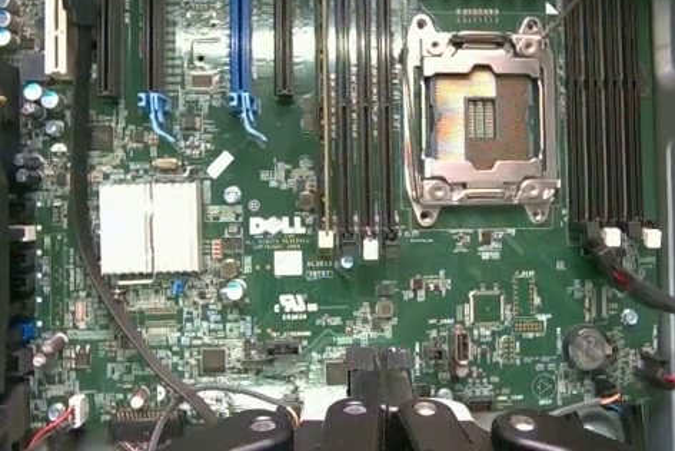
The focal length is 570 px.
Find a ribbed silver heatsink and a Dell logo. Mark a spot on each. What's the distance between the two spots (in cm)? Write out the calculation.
Ribbed silver heatsink: at (152, 228), depth ~ 25.7 cm
Dell logo: at (278, 224), depth ~ 27.0 cm
Difference in the image plane ~ 5.6 cm
Depth difference = 27.0 - 25.7 = 1.3 cm
Total distance = sqrt(difference in the image plane**2 + depth difference**2) = sqrt(5.6**2 + 1.3**2) = 5.7 cm
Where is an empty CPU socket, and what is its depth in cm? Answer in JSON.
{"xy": [484, 119], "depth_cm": 27.7}
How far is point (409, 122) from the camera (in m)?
0.274
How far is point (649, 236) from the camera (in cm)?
26.5
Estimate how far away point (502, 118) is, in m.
0.277
